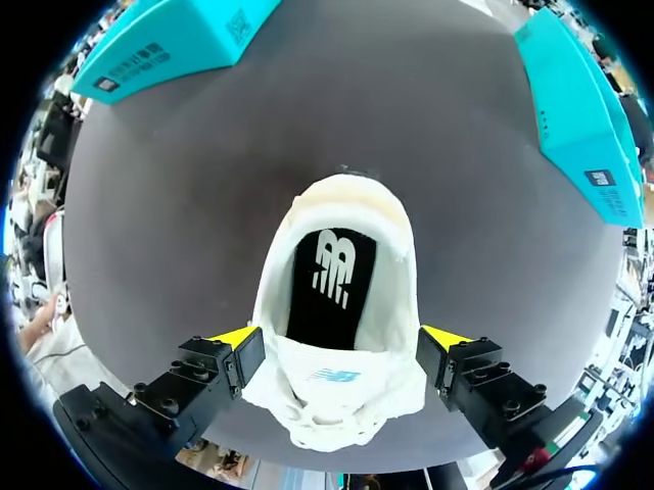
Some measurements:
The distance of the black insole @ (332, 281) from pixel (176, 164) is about 22 cm.
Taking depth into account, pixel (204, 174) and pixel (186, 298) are 14 cm apart.
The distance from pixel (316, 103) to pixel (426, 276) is 20 cm.
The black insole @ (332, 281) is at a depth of 16 cm.
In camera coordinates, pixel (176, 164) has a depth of 18 cm.
